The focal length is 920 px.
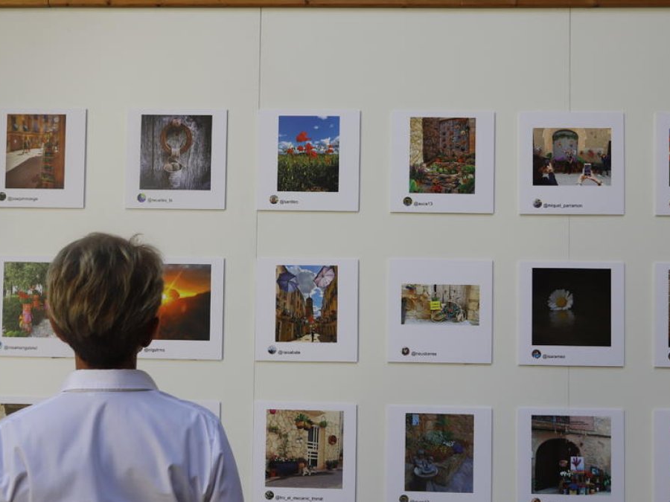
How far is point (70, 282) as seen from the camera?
1.59 metres

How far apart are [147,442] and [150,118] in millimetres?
1908

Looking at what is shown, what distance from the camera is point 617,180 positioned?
322 cm

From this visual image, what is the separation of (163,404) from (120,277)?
239 millimetres

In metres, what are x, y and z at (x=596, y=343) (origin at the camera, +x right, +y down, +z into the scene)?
(0.90, 0.32, 3.19)

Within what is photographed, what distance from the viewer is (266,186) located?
3244 mm

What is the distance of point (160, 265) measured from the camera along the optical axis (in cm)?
167

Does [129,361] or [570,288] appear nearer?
[129,361]

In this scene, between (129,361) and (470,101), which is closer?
(129,361)

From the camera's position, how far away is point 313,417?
320 cm

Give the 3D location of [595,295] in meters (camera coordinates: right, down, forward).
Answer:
(0.90, 0.15, 3.20)

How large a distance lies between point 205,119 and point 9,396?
1.20 meters

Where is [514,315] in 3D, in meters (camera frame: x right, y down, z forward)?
(0.62, 0.22, 3.21)

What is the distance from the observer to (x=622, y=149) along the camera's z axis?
10.6 feet

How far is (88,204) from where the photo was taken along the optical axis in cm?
328

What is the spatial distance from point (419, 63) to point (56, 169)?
1346 mm

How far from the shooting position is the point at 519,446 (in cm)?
318

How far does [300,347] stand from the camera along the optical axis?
322cm

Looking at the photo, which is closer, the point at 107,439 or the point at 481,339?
the point at 107,439

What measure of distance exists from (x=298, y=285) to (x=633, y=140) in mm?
1273

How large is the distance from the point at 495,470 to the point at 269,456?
78 centimetres
